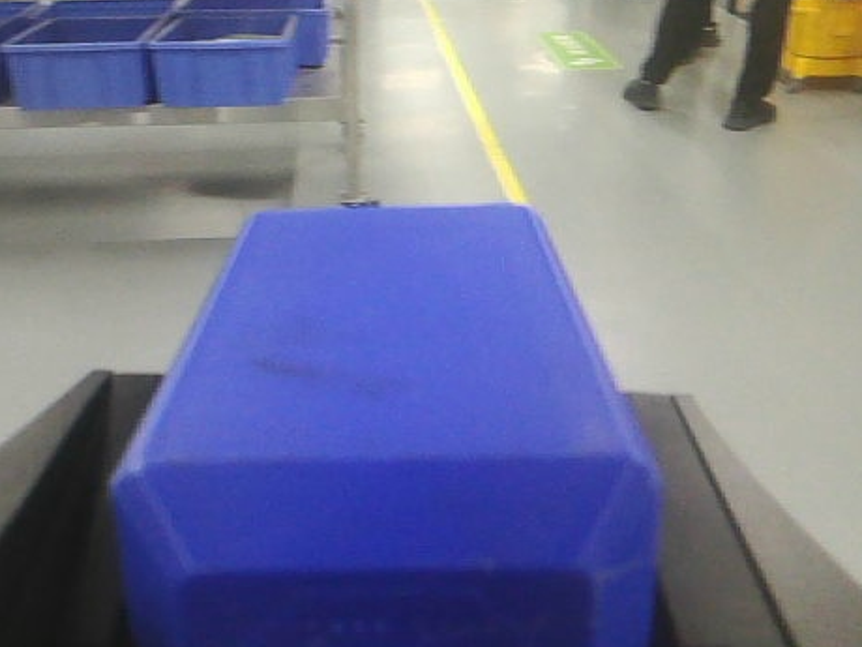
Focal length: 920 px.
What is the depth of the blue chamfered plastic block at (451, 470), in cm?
7.5
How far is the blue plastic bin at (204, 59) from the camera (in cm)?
223.2
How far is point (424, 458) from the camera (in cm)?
7.5
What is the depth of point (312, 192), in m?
2.747
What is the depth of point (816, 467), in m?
1.601
